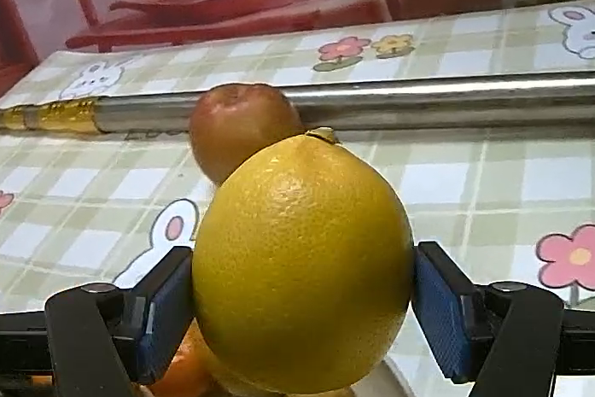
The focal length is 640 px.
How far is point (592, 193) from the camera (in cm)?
29.1
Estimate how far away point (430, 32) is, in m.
0.494
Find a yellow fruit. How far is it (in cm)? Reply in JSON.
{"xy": [302, 260], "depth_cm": 11.6}
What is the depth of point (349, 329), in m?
0.118
